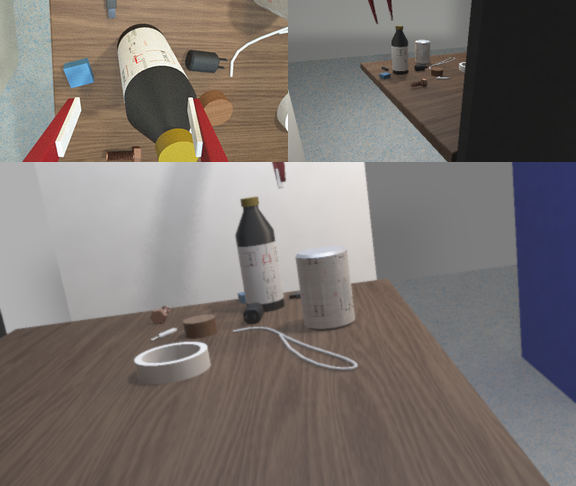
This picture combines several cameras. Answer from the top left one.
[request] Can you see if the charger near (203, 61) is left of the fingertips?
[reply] no
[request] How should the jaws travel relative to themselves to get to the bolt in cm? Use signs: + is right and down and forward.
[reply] -3.3, 23.8, 18.3
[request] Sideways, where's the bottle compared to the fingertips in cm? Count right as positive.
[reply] 1.4
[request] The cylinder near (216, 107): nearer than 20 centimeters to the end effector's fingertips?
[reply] no
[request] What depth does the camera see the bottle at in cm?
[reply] 21.5
